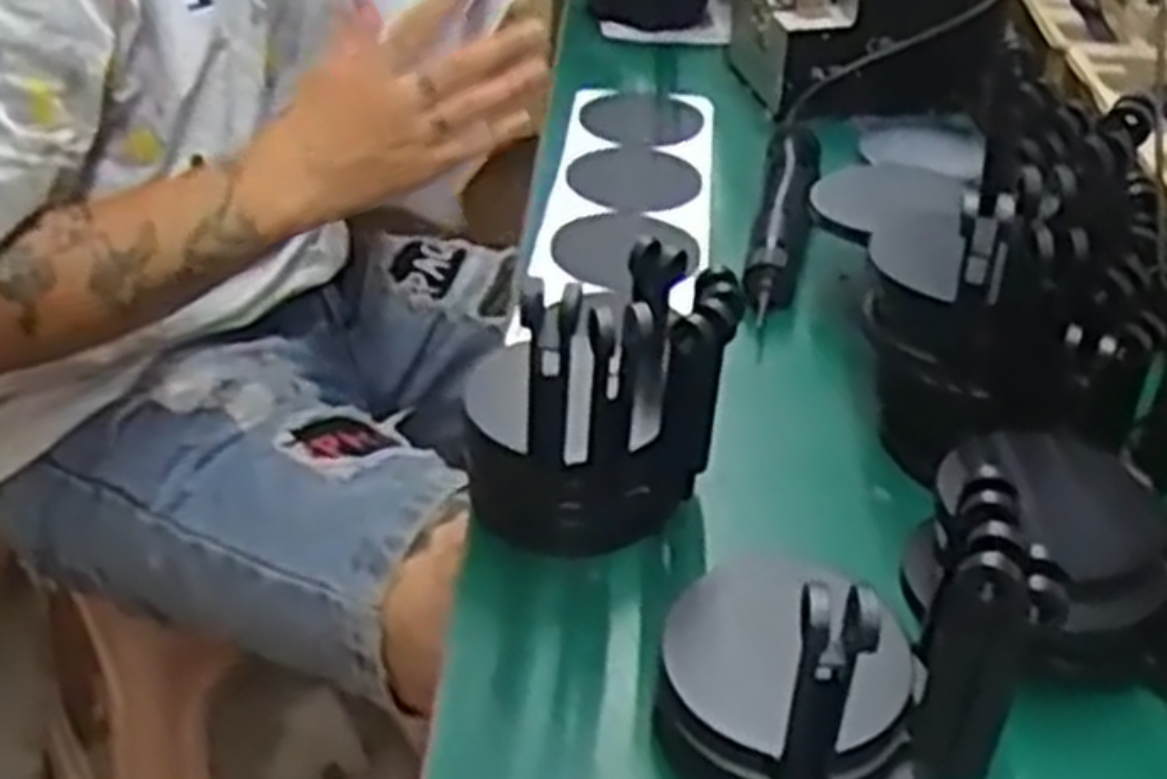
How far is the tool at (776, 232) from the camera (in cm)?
89.2
